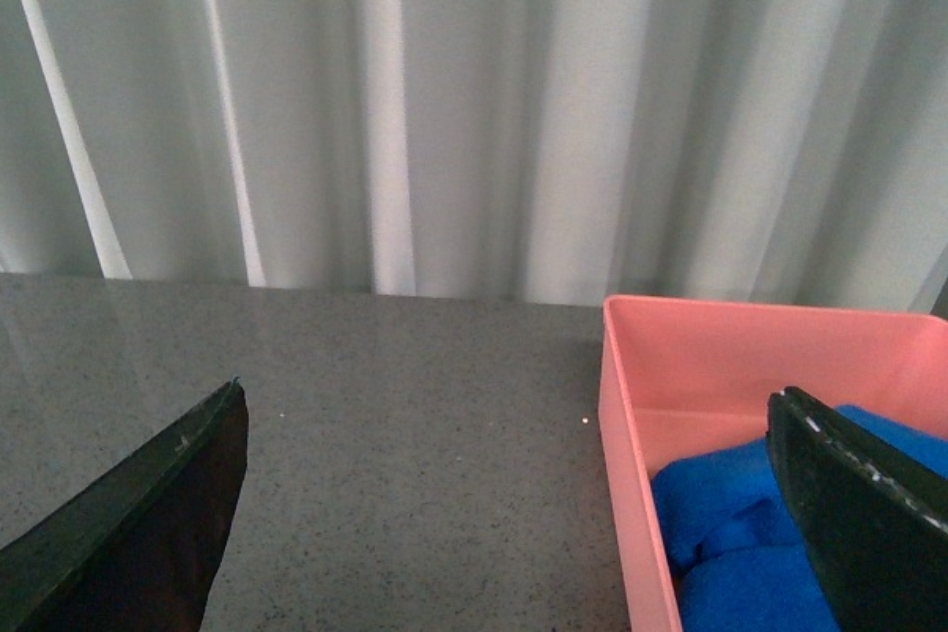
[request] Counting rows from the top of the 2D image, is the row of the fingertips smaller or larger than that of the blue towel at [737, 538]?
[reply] smaller
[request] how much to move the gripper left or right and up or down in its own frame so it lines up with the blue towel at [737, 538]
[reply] right: 15.1 centimetres; down: 23.0 centimetres
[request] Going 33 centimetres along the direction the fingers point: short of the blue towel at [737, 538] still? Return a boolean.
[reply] false
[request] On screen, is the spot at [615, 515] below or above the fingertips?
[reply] below
